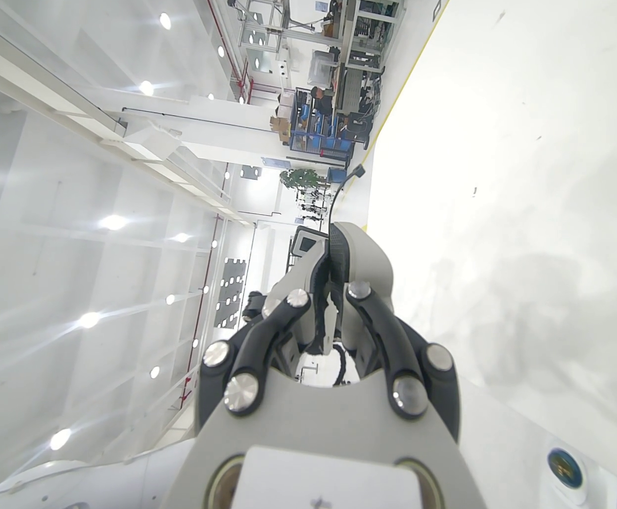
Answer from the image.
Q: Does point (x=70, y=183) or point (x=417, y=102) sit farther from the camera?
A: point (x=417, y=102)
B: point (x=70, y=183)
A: B: point (x=70, y=183)
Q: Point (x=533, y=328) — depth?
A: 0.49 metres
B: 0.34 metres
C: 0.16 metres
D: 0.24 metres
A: C: 0.16 metres
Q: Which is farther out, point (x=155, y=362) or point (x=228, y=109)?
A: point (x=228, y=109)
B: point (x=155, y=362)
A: B: point (x=155, y=362)
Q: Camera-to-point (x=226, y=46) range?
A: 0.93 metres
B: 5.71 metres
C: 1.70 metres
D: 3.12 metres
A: B: 5.71 metres
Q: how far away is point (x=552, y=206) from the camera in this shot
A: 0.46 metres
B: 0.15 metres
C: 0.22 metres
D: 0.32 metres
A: B: 0.15 metres
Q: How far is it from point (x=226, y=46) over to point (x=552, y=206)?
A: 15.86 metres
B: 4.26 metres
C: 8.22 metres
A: C: 8.22 metres
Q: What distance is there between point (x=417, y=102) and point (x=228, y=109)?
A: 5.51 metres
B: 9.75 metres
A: A: 5.51 metres
